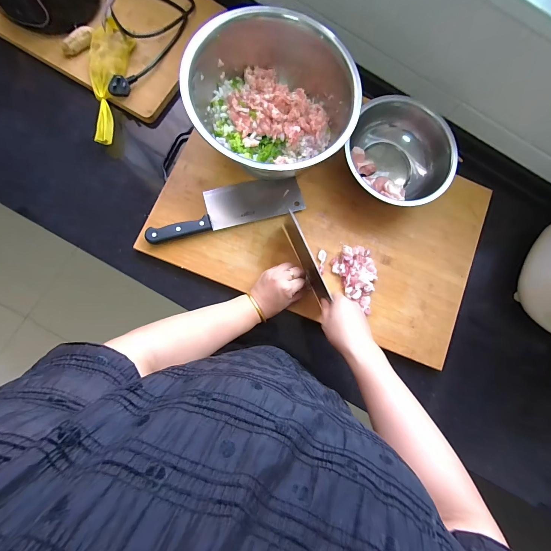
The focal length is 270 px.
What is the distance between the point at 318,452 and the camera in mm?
189

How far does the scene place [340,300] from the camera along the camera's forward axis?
0.397 m

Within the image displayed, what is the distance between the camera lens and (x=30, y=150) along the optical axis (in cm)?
51.8

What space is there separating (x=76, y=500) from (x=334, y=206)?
49.8 centimetres

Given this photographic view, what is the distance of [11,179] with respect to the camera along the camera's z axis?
1.662 feet

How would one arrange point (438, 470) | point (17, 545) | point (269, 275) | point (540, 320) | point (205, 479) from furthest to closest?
1. point (540, 320)
2. point (269, 275)
3. point (438, 470)
4. point (205, 479)
5. point (17, 545)

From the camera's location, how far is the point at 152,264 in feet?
1.632

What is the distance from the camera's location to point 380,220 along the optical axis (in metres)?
0.516

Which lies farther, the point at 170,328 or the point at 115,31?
the point at 115,31

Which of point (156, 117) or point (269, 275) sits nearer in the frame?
point (269, 275)

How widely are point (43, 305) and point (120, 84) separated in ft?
3.717

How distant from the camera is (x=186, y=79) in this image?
413 millimetres

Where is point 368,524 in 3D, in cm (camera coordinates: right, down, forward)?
(5.5, 14.7, 16.0)

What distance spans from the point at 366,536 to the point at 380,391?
0.186 meters

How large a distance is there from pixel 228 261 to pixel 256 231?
0.249 ft

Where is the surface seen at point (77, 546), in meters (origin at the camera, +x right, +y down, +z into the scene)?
(-0.081, 0.111, 0.115)

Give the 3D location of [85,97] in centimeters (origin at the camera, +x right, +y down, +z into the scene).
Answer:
(-35.1, -33.2, 51.8)

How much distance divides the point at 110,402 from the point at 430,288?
0.528m

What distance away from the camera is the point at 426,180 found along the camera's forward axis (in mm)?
503

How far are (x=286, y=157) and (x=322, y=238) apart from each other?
15.9 centimetres

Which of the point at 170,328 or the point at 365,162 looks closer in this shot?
the point at 170,328

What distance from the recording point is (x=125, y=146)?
1.779ft

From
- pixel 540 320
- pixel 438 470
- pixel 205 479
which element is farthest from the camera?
pixel 540 320
